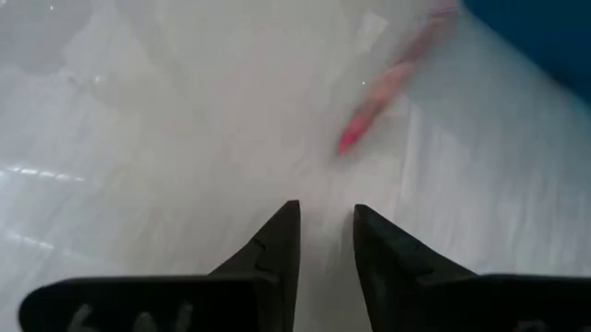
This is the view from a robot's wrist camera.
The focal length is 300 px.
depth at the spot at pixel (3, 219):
0.101 meters
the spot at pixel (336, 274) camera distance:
0.095 meters
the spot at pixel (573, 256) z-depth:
0.097 meters
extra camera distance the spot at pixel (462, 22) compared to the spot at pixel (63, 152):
0.029 meters
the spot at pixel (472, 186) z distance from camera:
0.106 meters
